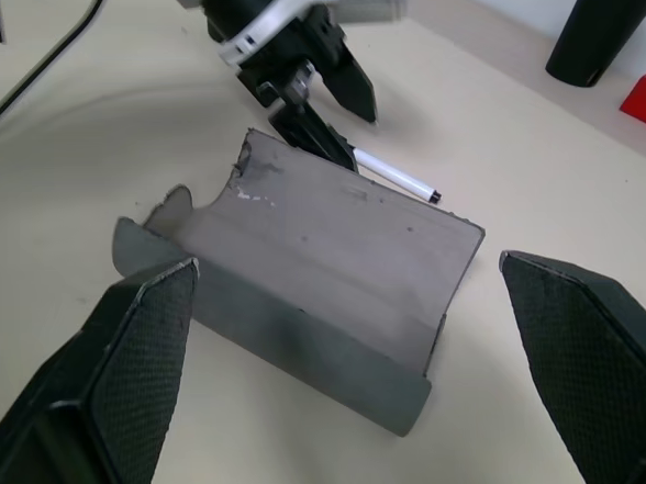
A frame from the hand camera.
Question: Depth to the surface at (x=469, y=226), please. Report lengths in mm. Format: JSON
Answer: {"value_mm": 251}

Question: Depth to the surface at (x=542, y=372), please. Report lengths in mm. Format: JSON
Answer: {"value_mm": 85}

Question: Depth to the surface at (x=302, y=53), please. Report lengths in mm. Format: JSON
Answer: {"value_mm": 261}

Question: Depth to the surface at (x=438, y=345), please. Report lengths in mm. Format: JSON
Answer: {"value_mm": 209}

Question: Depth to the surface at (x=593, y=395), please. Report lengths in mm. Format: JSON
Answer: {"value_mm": 69}

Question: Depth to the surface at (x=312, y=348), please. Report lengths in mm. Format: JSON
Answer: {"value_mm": 178}

